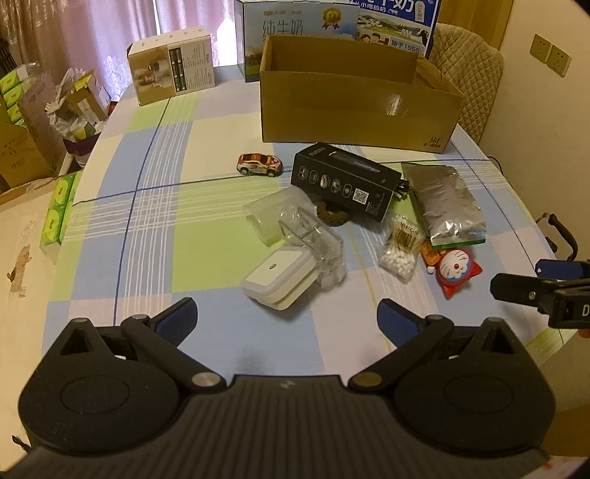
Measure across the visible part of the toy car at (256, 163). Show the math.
Physical size ~ 6.5 cm
Opposite edges: (237, 162), (282, 166)
Size in the image = sqrt((282 - 237)**2 + (166 - 162)**2) = 45 px
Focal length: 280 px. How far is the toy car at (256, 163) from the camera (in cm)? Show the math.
Depth = focal length * physical size / size in the image = 280 * 6.5 / 45 = 40.4 cm
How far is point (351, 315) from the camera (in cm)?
27.0
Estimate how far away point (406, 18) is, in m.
0.466
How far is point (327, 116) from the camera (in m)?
0.385
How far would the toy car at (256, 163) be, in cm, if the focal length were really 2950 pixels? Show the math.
Depth = focal length * physical size / size in the image = 2950 * 6.5 / 45 = 426.1 cm
